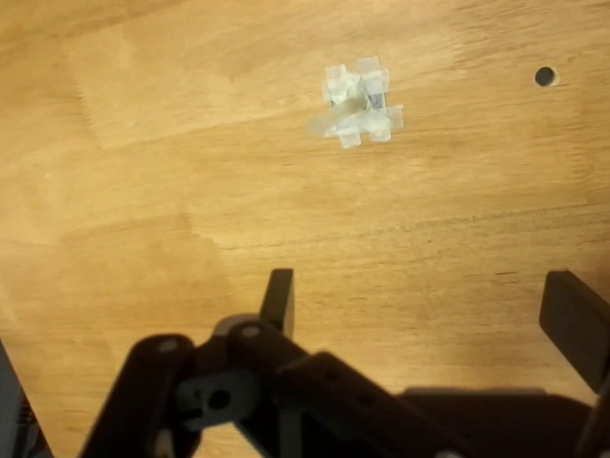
In camera coordinates, pixel [355, 422] has a depth of 7.9 centimeters.
Depth-wise, of pixel [343, 303] and pixel [12, 112], the nearer is pixel [343, 303].
How much farther pixel [251, 268] is than pixel [277, 75] from the camera: 5.6 centimeters.
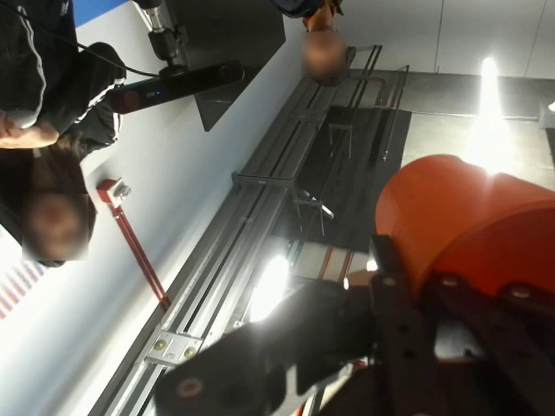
In camera coordinates, pixel [198, 175] has a depth of 298.3 centimeters.
Depth-wise, of pixel [168, 337] and pixel [34, 293], the nearer is pixel [34, 293].
How much farther pixel [512, 25] is than pixel [357, 228] from the camera: 80.0 centimeters.
